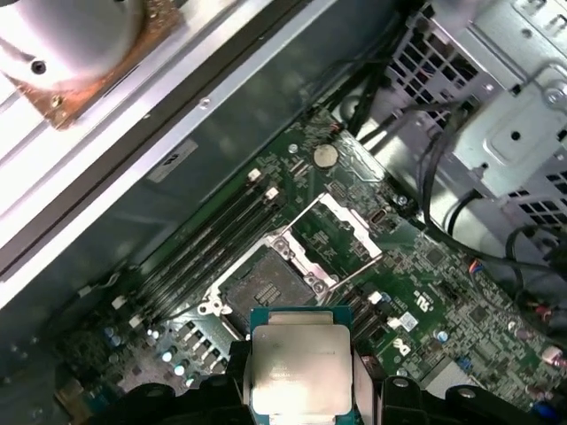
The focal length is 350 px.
Along the camera's viewing axis, the cpu cover at <345, 232> is 292 mm out.
In this image, the spot at <485, 101> is behind the spot at <197, 101> by roughly 82 mm.
Along the camera's viewing axis, the spot at <538, 230> is 301 mm out.
